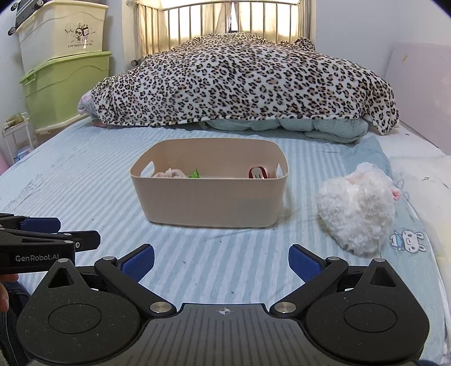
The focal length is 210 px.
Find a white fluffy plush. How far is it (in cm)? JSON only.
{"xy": [356, 207], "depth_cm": 32.1}
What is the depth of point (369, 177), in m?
0.304
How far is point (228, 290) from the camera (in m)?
0.298
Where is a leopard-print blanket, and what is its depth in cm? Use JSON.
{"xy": [244, 81], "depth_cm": 70.5}
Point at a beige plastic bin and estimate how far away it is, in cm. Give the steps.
Position in the image: (210, 200)
Endpoints: (132, 181), (286, 184)
Span in the image = sqrt((286 - 132)**2 + (184 - 181)**2) = 154 px
Actual span ~ 27.3 cm
Depth = focal length * actual span / span in the image = 210 * 27.3 / 154 = 37.2 cm
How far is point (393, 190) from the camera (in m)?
0.361
